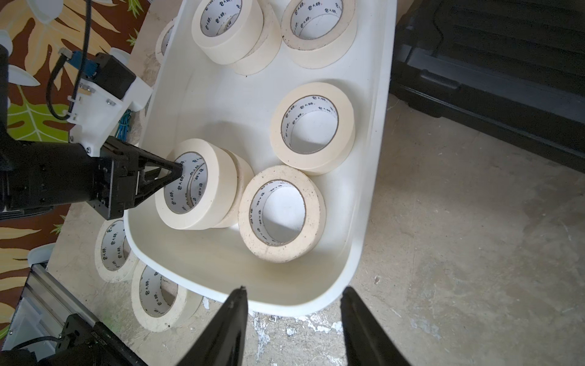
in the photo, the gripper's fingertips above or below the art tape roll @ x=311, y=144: Below.
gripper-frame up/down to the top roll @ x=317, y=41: 13 centimetres up.
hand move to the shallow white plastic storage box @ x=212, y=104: 15 centimetres left, 4 centimetres up, 35 centimetres forward.
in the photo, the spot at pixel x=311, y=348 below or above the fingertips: Below.
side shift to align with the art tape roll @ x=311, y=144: 3 centimetres right.
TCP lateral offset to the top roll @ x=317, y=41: 4 centimetres right.
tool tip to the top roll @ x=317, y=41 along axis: 29 centimetres.
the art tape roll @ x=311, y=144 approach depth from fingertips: 24 centimetres.
